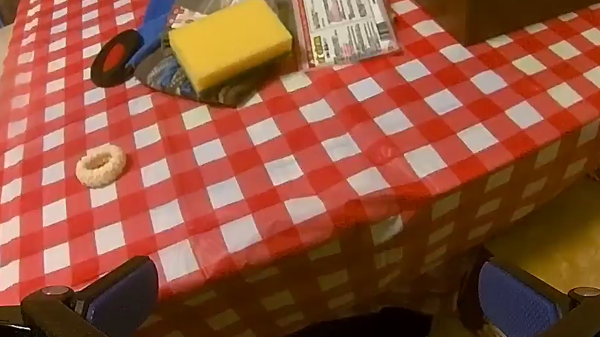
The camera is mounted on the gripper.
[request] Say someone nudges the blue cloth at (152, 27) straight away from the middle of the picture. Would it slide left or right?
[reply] left
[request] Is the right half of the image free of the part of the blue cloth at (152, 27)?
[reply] yes
